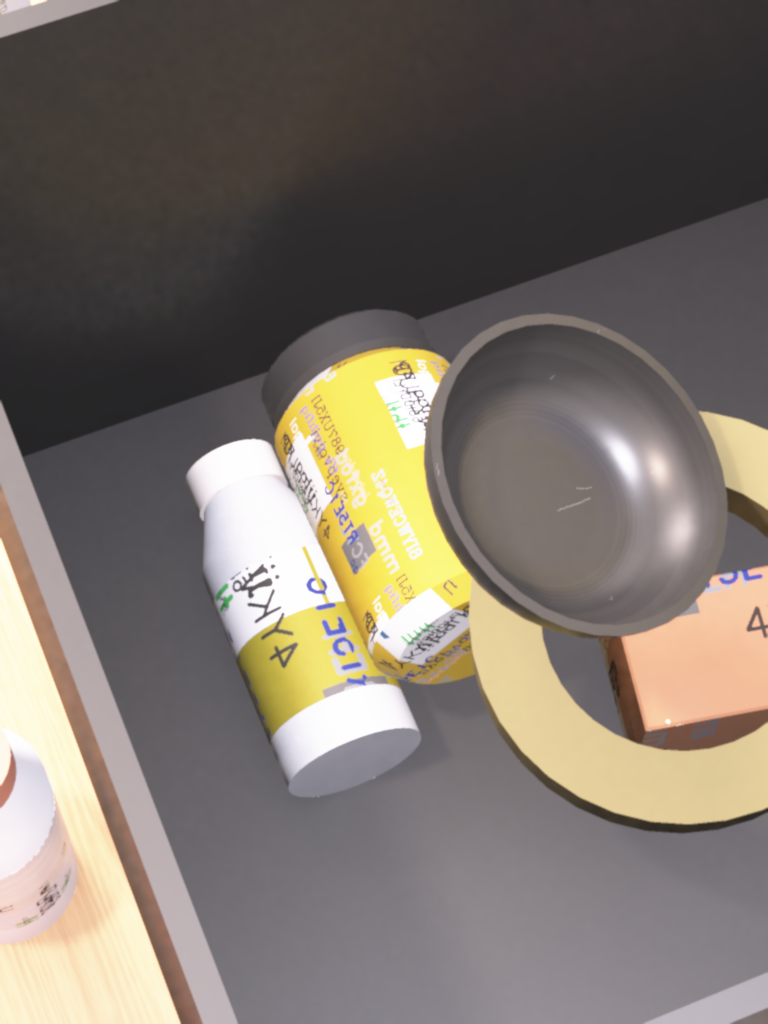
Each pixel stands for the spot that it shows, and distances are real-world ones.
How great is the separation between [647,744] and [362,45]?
22.7 cm

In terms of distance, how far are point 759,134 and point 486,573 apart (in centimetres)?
26.2

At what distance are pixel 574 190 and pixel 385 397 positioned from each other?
0.118m

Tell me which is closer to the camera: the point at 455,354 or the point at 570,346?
the point at 570,346

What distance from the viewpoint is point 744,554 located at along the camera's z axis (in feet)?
2.528

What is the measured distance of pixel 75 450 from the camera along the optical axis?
30.86 inches

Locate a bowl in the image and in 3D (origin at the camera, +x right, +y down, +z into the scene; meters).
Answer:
(574,478), at (0.052, -0.009, 0.643)

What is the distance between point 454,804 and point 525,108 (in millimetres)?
216

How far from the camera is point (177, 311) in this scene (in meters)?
0.740

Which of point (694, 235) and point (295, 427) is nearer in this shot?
point (295, 427)

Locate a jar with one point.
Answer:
[374, 485]

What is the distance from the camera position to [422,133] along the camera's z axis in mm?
706

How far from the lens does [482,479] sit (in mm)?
628

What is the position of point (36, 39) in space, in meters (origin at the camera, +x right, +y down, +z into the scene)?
(-0.088, -0.120, 0.597)

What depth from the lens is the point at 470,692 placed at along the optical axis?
2.456 feet

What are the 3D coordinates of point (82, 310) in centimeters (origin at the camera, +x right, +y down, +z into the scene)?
(-9.2, -6.2, 71.8)

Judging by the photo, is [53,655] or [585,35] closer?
[53,655]

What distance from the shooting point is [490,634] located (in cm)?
64.2

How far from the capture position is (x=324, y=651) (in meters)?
0.707
